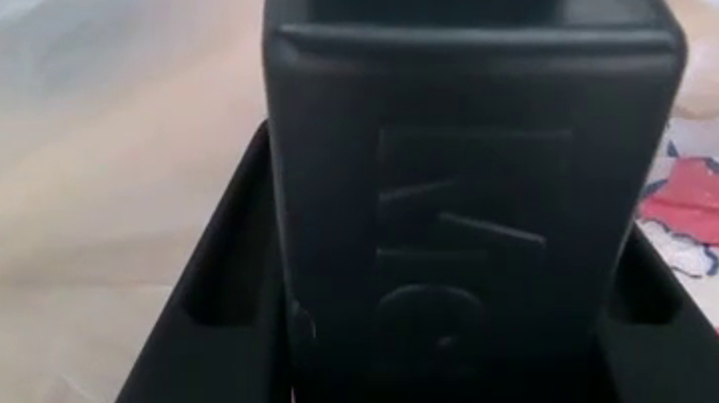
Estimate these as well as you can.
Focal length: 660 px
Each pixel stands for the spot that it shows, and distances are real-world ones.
The estimated distance from the spot at pixel (140, 270) to the spot at pixel (506, 368) is 4 in.
The spot at pixel (140, 270) sits 6 in from the camera.
The spot at pixel (144, 244) and the spot at pixel (382, 82) sit about 4 in from each other.
